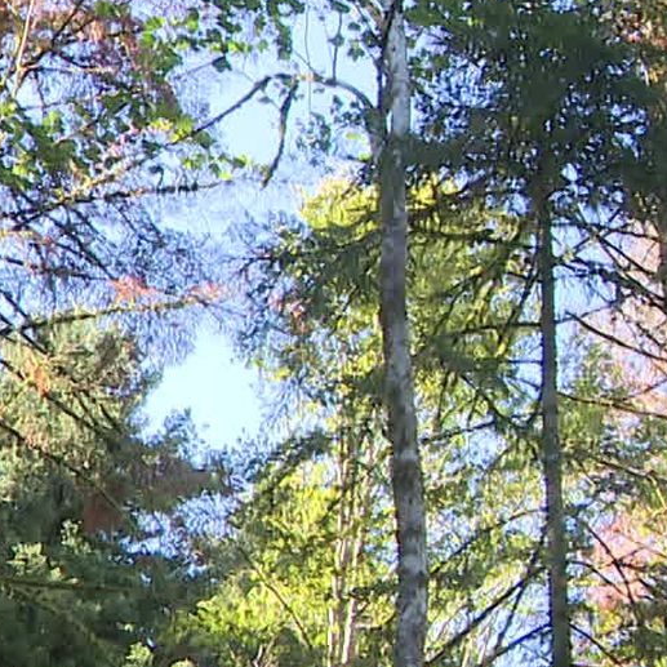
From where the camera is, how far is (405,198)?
7335 millimetres

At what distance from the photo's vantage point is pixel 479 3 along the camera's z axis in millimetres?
8133

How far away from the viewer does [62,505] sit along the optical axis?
46.7ft

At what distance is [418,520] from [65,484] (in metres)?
8.29

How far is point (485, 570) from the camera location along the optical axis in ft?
30.3

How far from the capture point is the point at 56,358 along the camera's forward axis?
888 cm

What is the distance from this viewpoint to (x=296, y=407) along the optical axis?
27.0ft

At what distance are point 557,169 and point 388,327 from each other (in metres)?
2.35

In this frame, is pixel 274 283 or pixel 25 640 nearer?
pixel 274 283

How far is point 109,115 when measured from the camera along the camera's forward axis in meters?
8.65

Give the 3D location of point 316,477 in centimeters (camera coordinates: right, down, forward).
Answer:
(-10, 93, 930)

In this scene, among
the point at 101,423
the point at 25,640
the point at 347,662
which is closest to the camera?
the point at 347,662

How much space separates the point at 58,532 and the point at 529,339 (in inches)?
240

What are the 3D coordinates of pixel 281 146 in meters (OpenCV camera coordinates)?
(-0.28, -1.01, 7.46)

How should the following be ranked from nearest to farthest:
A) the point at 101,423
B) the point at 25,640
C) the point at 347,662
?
the point at 347,662 < the point at 101,423 < the point at 25,640

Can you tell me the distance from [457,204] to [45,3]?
3.00 m

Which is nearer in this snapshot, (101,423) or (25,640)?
(101,423)

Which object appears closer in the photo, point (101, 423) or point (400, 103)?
point (400, 103)

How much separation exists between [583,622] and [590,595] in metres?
1.49

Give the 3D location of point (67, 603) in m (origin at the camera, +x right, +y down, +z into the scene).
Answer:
(-2.12, 2.13, 11.58)

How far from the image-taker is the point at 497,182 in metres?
8.95

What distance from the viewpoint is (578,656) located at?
9.40 meters

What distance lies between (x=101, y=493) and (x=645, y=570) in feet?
11.4
